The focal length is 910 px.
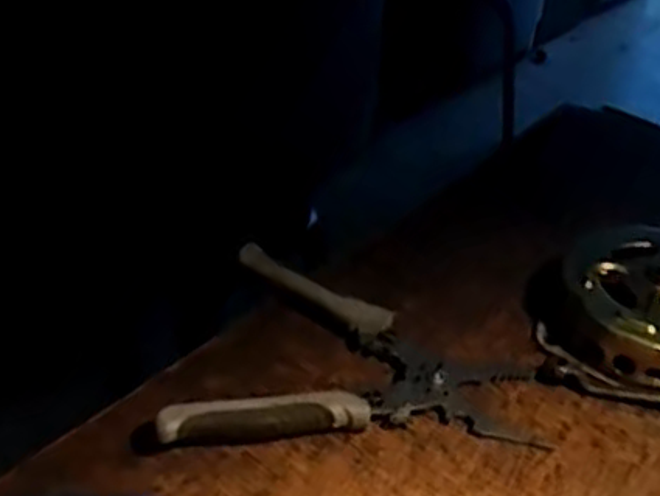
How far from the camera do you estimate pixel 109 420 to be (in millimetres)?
442

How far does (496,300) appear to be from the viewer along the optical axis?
1.733ft

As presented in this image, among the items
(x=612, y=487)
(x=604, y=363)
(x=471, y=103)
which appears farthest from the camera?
(x=471, y=103)

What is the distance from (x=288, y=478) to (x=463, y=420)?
0.092 metres

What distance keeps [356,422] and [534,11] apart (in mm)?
2616

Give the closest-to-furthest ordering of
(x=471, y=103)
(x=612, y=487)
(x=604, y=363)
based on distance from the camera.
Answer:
(x=612, y=487) → (x=604, y=363) → (x=471, y=103)

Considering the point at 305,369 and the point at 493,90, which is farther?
the point at 493,90

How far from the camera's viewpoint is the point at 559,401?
46.3 centimetres

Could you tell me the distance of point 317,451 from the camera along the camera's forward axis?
1.412 ft

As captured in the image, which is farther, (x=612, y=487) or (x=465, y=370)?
(x=465, y=370)

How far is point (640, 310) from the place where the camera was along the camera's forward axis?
474 millimetres

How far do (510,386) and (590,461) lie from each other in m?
0.057

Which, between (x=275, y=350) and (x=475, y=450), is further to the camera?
(x=275, y=350)

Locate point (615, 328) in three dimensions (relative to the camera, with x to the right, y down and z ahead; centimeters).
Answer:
(14.8, 4.2, 46.4)

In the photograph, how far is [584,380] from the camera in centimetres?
46.1

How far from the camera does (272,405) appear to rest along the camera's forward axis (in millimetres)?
426

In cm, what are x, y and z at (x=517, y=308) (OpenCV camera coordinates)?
(10.9, 3.5, 52.2)

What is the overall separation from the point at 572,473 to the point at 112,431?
0.219 m

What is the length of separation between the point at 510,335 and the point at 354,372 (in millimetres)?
96

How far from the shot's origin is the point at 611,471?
0.428m

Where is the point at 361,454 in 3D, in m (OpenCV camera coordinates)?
(0.015, 0.098, 0.430)

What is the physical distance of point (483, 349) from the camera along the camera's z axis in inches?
19.25

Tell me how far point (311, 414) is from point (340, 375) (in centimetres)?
4.1
